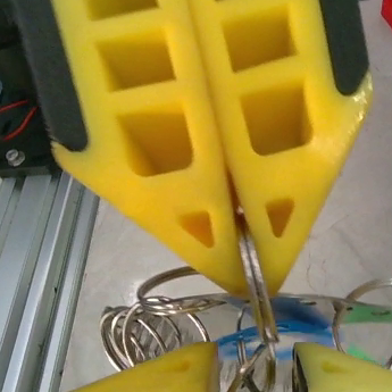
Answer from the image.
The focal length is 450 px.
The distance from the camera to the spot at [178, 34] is 0.07 metres.
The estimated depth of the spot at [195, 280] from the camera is 0.28 metres.
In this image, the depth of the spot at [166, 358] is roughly 0.08 metres.
